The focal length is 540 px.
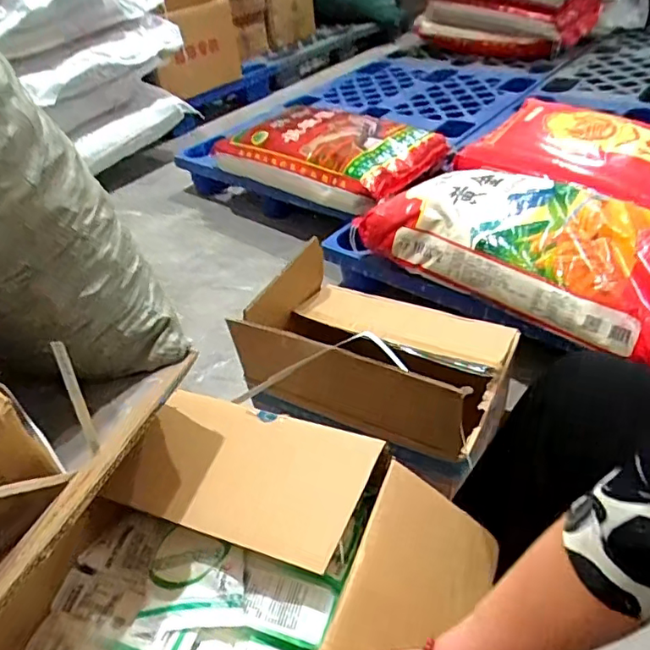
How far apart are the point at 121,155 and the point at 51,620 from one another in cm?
184.8

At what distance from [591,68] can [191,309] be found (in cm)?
151.9

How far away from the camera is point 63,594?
58.2 cm

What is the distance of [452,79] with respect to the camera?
6.517ft

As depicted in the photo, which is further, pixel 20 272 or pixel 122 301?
pixel 122 301

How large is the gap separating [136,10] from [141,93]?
283 mm

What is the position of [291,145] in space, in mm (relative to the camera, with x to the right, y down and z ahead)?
(-92, -496, 1483)

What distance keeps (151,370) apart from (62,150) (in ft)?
1.612

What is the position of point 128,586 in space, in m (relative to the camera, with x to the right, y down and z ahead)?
(-0.216, 0.287, 0.591)

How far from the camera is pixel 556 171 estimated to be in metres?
1.238

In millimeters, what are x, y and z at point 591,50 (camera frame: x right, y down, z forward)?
(908, -937, 1835)

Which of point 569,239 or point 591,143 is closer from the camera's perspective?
point 569,239

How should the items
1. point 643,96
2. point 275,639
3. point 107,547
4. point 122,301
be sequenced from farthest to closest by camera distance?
point 643,96 > point 122,301 > point 107,547 > point 275,639

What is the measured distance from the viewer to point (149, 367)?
3.945ft

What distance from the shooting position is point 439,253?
1.068 meters

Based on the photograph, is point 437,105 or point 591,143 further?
point 437,105

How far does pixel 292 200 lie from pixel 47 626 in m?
1.227

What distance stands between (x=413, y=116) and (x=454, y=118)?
0.604 feet

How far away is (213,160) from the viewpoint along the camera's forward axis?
1700 millimetres

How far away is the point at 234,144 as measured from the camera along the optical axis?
157.7 cm

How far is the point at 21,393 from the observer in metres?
1.092

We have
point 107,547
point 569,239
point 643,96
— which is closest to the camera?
point 107,547

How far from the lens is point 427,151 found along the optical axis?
1.396m
